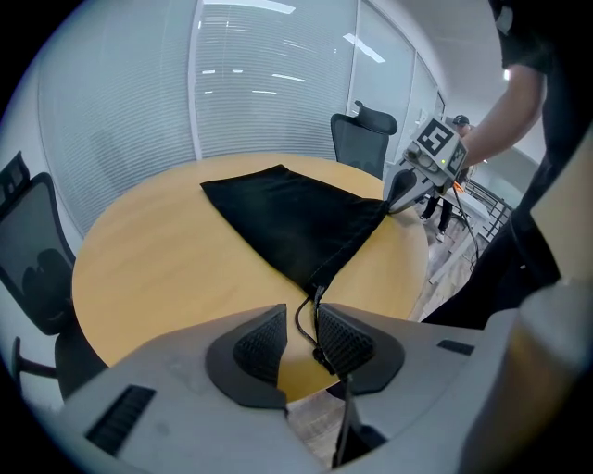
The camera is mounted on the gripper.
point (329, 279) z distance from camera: 5.0 in
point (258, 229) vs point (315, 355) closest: point (315, 355)
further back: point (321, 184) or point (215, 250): point (321, 184)
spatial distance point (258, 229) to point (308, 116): 41.9 in
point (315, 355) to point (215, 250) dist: 5.8 in
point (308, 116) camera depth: 31.9 in
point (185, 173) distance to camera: 16.4 in
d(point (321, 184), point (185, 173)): 19.7 in
